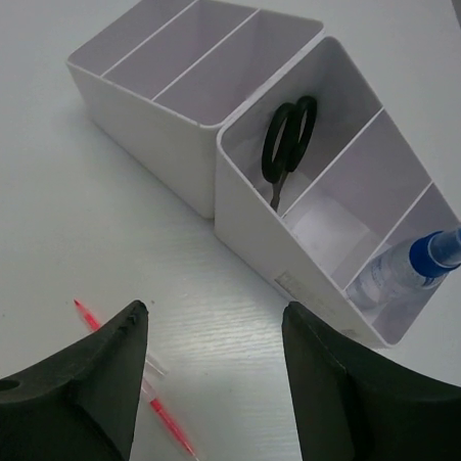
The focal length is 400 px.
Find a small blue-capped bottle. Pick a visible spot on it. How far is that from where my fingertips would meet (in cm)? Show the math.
Where the fingertips would meet: at (214, 311), depth ~ 14.9 cm
Small blue-capped bottle: at (417, 265), depth ~ 21.6 cm
Ahead = object depth - fingertip depth = 21.6 - 14.9 = 6.7 cm
Right of the fingertips ~ 10.9 cm
Down from the fingertips ~ -1.4 cm
Straight-line distance = sqrt(ahead**2 + right**2 + down**2) = sqrt(6.7**2 + 10.9**2 + (-1.4)**2) = 12.9 cm
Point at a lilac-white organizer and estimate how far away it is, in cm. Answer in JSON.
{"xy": [145, 79], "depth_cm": 28.1}
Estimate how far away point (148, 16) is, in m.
0.303
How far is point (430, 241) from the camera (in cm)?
20.7
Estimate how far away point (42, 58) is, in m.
0.358
